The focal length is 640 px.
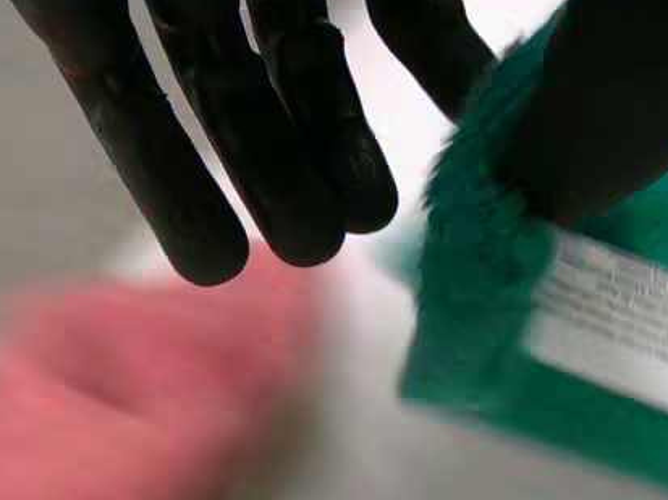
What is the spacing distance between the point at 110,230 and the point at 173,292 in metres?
0.393

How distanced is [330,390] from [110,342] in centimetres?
10.4

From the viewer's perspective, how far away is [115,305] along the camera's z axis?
25.3 cm

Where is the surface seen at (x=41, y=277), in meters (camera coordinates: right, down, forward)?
(-0.271, 0.026, 0.607)

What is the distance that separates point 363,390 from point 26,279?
0.435 metres

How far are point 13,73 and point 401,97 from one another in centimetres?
33.9

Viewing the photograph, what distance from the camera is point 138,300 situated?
258 millimetres

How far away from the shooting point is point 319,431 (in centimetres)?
28.2

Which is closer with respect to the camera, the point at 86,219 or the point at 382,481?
the point at 382,481

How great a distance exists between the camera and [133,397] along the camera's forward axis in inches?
8.72

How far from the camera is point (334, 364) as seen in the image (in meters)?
0.307

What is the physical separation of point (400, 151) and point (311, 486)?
0.226 meters

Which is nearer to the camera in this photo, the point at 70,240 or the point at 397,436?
the point at 397,436

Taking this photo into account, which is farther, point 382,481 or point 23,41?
point 23,41

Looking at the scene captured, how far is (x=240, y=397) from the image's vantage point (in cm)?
21.9

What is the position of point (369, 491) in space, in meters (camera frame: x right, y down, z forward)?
(0.014, 0.094, 0.244)

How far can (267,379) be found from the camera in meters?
0.230

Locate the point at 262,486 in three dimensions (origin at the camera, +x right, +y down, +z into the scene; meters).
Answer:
(-0.028, 0.095, 0.253)

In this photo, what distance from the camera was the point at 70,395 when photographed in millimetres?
218

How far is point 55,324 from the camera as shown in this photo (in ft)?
0.790

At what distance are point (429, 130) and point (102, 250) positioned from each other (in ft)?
1.211
